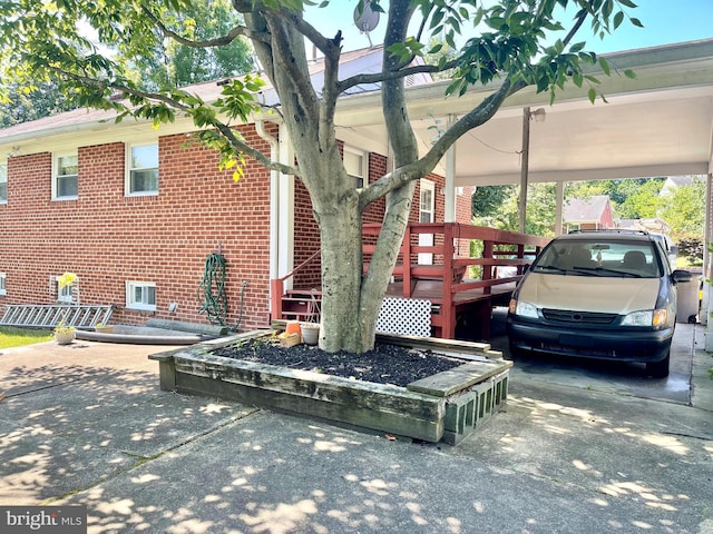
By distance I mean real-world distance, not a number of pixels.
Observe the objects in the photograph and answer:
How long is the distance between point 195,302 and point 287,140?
3213 millimetres

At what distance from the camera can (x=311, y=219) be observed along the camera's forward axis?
8.23m

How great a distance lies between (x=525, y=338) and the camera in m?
5.77

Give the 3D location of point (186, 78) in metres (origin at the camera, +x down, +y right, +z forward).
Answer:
(-8.81, -7.93, 23.52)

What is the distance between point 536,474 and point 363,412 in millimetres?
1260

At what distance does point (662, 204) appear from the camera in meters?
34.7

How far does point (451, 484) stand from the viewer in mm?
2998

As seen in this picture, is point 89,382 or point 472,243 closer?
point 89,382

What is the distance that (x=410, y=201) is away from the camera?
16.4 ft

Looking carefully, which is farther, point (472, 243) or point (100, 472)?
point (472, 243)

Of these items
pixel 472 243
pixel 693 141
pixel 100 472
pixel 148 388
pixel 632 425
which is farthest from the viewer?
pixel 472 243

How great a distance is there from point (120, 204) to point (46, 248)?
2.56 meters

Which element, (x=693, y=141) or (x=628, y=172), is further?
(x=628, y=172)

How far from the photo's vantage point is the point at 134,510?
266 centimetres

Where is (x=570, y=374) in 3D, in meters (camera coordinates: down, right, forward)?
(1.24, 2.48, 5.83)

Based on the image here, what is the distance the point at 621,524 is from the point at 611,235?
5064 millimetres

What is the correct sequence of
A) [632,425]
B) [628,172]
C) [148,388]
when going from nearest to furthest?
[632,425]
[148,388]
[628,172]

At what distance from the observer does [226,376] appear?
4477 millimetres

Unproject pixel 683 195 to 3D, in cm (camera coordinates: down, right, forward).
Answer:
(-440, 2001, 3083)

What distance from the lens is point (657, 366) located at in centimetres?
553

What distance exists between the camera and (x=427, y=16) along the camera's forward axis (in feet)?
10.1

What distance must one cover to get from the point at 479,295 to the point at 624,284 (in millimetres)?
1981

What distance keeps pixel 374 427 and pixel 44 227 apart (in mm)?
9866
